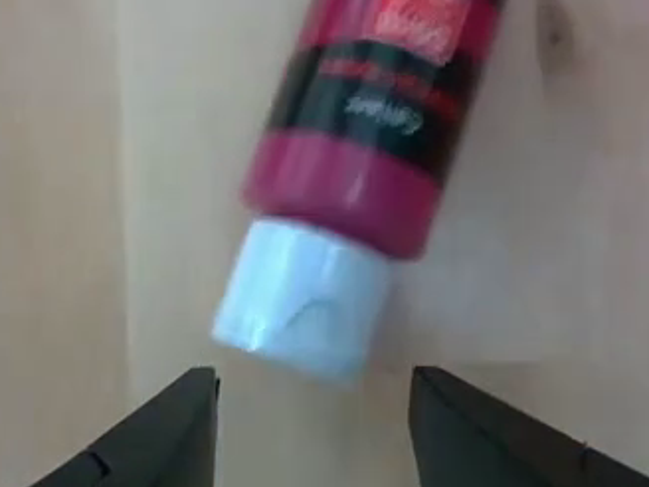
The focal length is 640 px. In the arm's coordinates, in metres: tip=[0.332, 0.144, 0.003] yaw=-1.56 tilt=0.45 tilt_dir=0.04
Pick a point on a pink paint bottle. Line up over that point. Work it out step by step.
Pink paint bottle: pixel (359, 147)
Going straight down, the gripper lands at: (313, 384)
Error right in the picture ≈ 0.005 m
Error up in the picture ≈ 0.038 m
Picture right, in the arm's axes = (cos(yaw), sin(yaw)) = (cos(-1.56), sin(-1.56)) = (0.011, -1.000)
Picture up, in the arm's axes = (-sin(yaw), cos(yaw)) = (1.000, 0.011)
Move = error right × picture right + error up × picture up = 0.005 × (0.011, -1.000) + 0.038 × (1.000, 0.011) = (0.038, -0.005) m
Target = tip + move = (0.332, 0.144) + (0.038, -0.005) = (0.370, 0.139) m
Length of the move = √(0.038² + (-0.005)²) = 0.038 m
Lined up already (within 0.02 m)? 0.038 ≥ 0.02, so no
